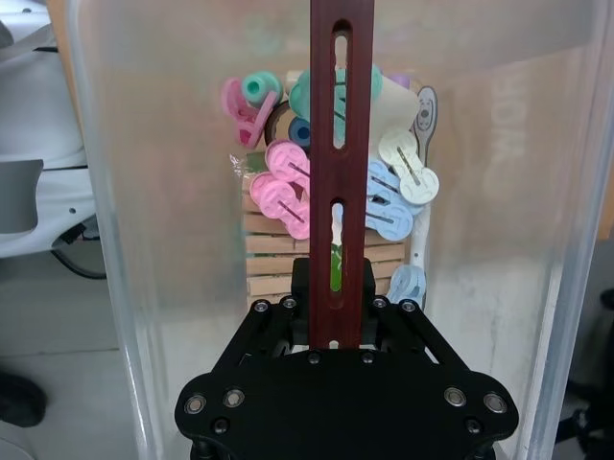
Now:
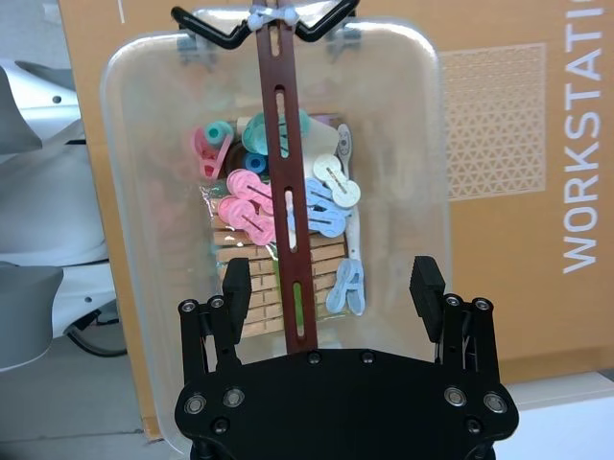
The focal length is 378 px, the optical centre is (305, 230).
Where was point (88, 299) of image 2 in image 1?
[72, 210]
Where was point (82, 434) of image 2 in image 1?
[78, 350]
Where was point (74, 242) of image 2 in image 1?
[53, 147]
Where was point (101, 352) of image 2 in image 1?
[88, 274]
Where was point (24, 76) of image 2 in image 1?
out of view
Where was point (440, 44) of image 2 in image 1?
out of view
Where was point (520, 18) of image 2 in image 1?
out of view
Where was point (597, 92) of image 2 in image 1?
out of view
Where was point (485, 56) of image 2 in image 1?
out of view
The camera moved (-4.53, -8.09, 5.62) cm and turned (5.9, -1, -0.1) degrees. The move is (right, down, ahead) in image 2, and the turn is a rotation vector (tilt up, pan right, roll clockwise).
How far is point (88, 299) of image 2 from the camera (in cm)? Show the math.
Same point in image 1: (72, 210)
Lens distortion: small
With the camera's turn undone = (72, 210) rotated by (-5.9, 1, 0.1) degrees = (81, 249)
Parallax in y = 249 - 299 = -50 px
Pixels from centre = 249 - 230 = 19 px
Depth = (focal length * move down - pixels from centre * move ahead) / parallax = (378 * (-8.09) - 19 * 5.62) / (-50) = (-3058.02 - 106.78) / (-50) = -3164.8 / (-50) = 63.3 cm
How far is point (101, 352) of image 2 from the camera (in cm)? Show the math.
Same point in image 1: (88, 274)
Lens distortion: small
With the camera's turn undone = (88, 274) rotated by (-5.9, 1, 0.1) degrees = (93, 313)
Parallax in y = 313 - 352 = -39 px
Pixels from centre = 313 - 230 = 83 px
Depth = (focal length * move down - pixels from centre * move ahead) / parallax = (378 * (-8.09) - 83 * 5.62) / (-39) = (-3058.02 - 466.46) / (-39) = -3524.48 / (-39) = 90.4 cm
